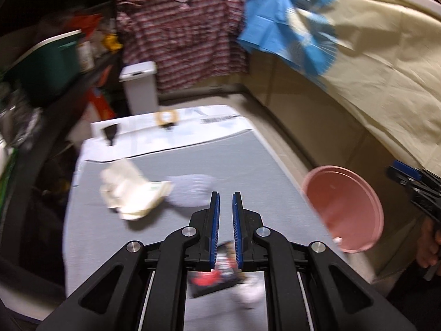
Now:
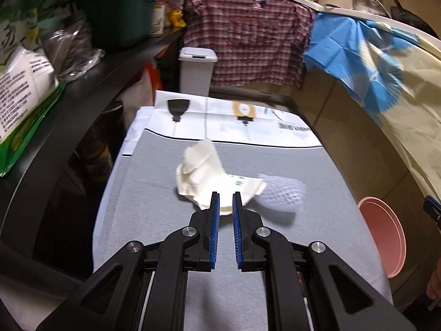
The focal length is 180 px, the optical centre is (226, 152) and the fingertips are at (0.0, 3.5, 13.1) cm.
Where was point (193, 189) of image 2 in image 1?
[117, 202]
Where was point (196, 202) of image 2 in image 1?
[121, 212]
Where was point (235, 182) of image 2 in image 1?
[151, 189]
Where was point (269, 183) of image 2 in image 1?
[176, 183]
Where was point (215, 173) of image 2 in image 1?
[136, 184]
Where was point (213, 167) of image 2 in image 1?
[132, 180]
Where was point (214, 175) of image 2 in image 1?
[136, 186]
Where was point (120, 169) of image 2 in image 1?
[72, 198]
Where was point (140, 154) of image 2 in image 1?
[83, 182]
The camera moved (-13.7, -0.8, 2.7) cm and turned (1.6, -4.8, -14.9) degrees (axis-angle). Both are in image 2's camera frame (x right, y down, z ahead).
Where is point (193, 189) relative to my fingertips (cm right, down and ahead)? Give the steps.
Match in image 1: (117, 202)
Lens distortion: too large to triangulate
Depth ≈ 25.0 cm
Right of the camera ≈ -4.8 cm
Down from the camera ≈ 5.4 cm
From the fingertips = (right, down, depth) - fingertips = (-4.8, 5.4, 25.0) - (0.0, 3.5, 13.1) = (-4.8, 1.9, 11.9) cm
If I closed now, would that point be between the fingertips? no
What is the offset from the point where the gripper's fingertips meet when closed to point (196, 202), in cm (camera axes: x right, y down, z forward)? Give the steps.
Match in image 1: (121, 212)
Lens distortion: too large to triangulate
Depth ≈ 24.6 cm
Right of the camera ≈ -4.3 cm
Down from the camera ≈ 7.1 cm
From the fingertips = (right, down, depth) - fingertips = (-4.3, 7.1, 24.6) - (0.0, 3.5, 13.1) = (-4.3, 3.6, 11.5) cm
If I closed now, would that point be between the fingertips? no
